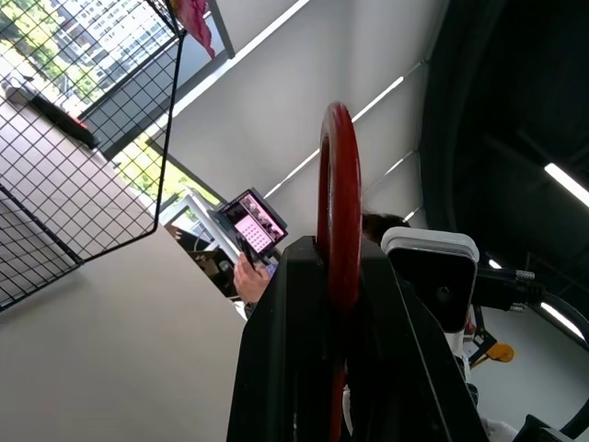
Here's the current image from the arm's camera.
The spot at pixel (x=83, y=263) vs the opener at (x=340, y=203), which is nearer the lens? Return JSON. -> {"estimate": "opener at (x=340, y=203)"}
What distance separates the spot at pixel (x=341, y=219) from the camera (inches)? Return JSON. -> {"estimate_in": 2.5}
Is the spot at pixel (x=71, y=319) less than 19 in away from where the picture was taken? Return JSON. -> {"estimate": true}
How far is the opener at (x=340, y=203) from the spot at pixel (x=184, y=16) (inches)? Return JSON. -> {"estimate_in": 9.9}
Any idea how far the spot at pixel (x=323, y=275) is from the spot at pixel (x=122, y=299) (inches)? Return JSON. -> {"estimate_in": 12.3}
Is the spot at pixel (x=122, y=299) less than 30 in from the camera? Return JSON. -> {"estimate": true}
